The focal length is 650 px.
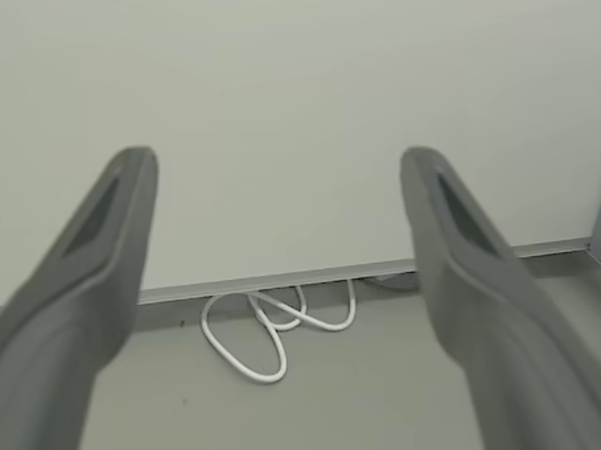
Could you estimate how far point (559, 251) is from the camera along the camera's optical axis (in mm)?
889

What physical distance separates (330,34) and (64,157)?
296mm

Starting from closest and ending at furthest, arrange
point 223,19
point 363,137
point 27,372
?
point 27,372, point 223,19, point 363,137

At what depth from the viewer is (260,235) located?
2.483ft

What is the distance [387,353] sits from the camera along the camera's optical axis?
0.811 meters

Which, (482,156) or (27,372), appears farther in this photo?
(482,156)

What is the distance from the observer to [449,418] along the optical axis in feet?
2.425

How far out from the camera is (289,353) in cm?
80.4

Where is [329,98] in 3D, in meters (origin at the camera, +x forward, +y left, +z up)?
(0.673, -0.032, 0.134)

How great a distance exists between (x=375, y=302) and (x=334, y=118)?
0.975ft

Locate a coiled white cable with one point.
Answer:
(260, 326)

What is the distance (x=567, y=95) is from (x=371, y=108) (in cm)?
23.9

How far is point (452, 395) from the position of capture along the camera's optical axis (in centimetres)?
76.6

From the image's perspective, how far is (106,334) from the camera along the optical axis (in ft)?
0.291

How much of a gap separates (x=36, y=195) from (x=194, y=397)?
280 millimetres

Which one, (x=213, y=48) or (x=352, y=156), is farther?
(x=352, y=156)

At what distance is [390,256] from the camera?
0.817 metres

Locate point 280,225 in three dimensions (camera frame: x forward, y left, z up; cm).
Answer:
(75.4, 2.2, 0.2)
